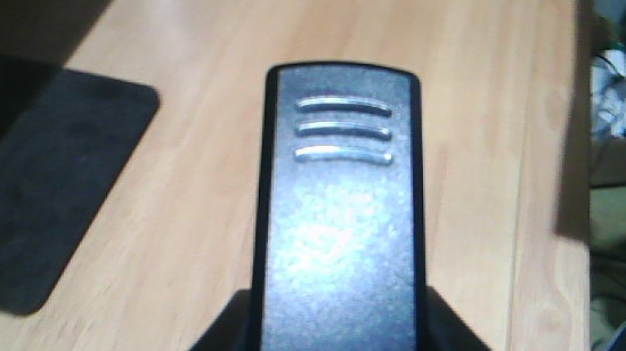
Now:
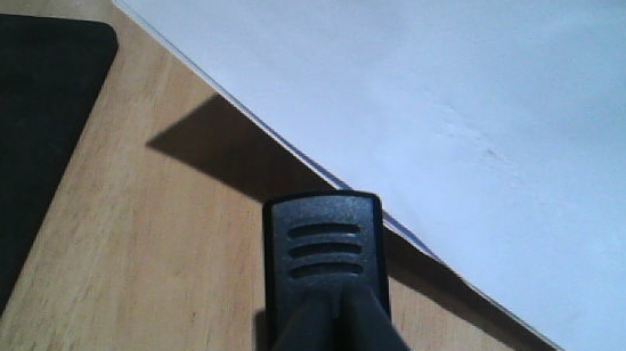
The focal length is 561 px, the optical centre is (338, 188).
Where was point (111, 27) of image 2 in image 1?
[156, 91]
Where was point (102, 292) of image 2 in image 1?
[117, 291]
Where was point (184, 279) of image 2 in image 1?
[174, 289]
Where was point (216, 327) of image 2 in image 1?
[189, 327]
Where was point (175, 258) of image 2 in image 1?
[170, 273]
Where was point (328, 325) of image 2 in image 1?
on the gripper
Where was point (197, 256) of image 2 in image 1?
[186, 274]
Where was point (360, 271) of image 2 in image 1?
moved
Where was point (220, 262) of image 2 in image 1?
[201, 281]
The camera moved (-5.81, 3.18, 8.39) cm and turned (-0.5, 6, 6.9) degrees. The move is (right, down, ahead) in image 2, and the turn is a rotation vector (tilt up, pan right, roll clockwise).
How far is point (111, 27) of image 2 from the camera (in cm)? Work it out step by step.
Match in image 1: (156, 91)
Lens distortion: small
With the camera's turn undone = (156, 91) rotated by (0.5, -6, -6.9) degrees = (77, 109)
Parallax in y = 109 - 27 = 82 px
Pixels from centre = 109 - 188 = -79 px
Depth = (focal length * move down - pixels from centre * move ahead) / parallax = (561 * 3.18 - (-79) * 8.39) / 82 = (1783.98 - (-662.81)) / 82 = 2446.79 / 82 = 29.8 cm
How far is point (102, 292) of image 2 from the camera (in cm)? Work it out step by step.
Match in image 1: (117, 291)
Lens distortion: small
With the camera's turn undone = (117, 291) rotated by (0.5, -6, -6.9) degrees = (61, 321)
Parallax in x = 61 - 102 = -41 px
Pixels from centre = 61 - 338 = -277 px
Depth = (focal length * move right - pixels from centre * move ahead) / parallax = (561 * (-5.81) - (-277) * 8.39) / (-41) = (-3259.41 - (-2324.03)) / (-41) = -935.38 / (-41) = 22.8 cm
